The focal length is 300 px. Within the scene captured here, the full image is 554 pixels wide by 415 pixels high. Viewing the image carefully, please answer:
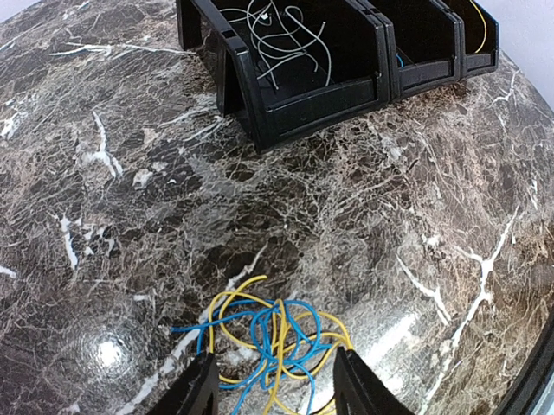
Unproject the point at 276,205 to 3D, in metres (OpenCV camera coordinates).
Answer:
(0.005, -0.002, 0.202)

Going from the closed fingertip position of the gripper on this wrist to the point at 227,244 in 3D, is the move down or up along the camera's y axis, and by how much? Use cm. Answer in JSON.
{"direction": "up", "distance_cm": 3.1}

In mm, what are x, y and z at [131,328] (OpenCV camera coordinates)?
(-86, 74, 161)

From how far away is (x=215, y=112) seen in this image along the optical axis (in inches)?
8.76

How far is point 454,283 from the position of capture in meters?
0.20

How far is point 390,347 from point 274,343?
0.270 ft

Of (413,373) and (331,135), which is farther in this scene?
(331,135)

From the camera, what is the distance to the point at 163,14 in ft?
0.86

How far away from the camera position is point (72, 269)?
166 millimetres

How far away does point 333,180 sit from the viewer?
21.6 cm

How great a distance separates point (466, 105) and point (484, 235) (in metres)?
0.16

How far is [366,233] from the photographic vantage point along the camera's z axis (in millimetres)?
205

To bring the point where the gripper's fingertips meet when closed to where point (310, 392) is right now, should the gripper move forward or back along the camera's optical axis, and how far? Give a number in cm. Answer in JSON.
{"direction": "forward", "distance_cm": 7.0}

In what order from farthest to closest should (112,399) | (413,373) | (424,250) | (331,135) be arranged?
(331,135) > (424,250) > (413,373) > (112,399)

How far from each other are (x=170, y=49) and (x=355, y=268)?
0.25m

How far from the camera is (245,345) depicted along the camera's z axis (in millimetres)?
166

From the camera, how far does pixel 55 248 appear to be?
169 millimetres

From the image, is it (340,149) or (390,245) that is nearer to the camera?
(390,245)

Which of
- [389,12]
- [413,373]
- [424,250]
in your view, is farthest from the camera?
[389,12]

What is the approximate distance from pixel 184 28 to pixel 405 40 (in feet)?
0.78

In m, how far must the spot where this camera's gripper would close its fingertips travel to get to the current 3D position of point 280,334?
0.08

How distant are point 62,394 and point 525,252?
1.365 feet

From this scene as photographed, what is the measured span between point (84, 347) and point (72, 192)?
0.11 meters

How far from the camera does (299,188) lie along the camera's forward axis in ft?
0.69

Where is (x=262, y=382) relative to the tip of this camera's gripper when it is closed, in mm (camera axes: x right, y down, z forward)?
(-7, 52, 68)

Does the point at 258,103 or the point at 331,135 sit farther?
the point at 331,135

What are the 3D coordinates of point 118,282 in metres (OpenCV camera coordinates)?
(-0.097, 0.047, 0.169)
